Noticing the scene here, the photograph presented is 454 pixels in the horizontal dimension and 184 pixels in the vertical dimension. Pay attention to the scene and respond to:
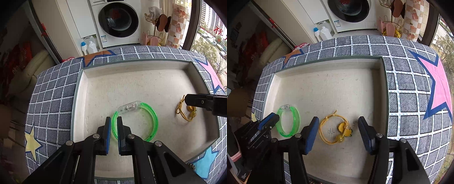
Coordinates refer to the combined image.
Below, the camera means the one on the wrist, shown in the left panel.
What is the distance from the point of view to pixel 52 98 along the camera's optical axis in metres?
0.206

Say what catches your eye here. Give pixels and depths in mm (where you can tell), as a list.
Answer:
- checked cloth (54,90): 217 mm
- yellow cord bracelet (183,113)
- green bangle (154,117)

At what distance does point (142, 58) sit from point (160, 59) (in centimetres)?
6.4

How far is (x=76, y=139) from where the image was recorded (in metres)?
0.126

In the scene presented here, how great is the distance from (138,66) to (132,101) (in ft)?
0.275

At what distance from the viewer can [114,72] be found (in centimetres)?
20.0

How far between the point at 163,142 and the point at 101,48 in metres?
1.414

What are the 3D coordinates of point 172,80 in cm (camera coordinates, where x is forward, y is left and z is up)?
(17.4, -14.0, 4.0)

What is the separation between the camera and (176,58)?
21.0cm

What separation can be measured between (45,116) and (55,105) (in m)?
0.048

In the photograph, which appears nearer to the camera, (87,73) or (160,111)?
(160,111)

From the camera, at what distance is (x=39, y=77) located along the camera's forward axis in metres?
0.266

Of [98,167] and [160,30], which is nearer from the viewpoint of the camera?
[98,167]

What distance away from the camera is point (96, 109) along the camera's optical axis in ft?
0.556

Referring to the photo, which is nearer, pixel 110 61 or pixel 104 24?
pixel 110 61

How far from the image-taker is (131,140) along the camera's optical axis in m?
0.070

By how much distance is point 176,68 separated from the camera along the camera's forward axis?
0.183m

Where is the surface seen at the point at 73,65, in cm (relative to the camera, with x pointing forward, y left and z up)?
(24.7, 13.0, 10.3)
